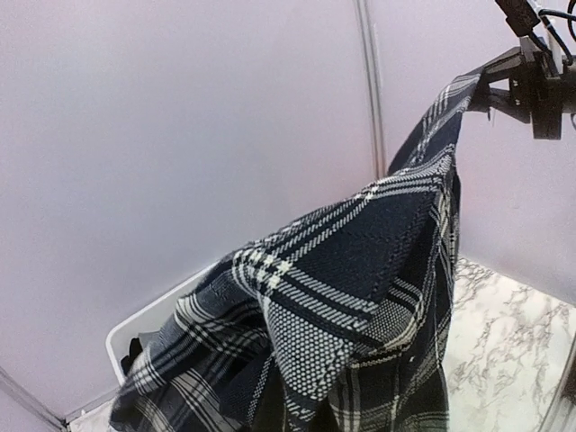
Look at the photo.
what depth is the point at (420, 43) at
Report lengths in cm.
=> Maybe 63.9 cm.
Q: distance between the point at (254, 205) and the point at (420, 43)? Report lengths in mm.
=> approx 595 mm
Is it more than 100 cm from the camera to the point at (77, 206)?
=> No.
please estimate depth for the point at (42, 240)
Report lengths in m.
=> Roughly 0.434 m from the viewpoint.
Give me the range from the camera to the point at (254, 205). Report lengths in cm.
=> Its depth is about 71.4 cm.
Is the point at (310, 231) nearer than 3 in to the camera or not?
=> No.
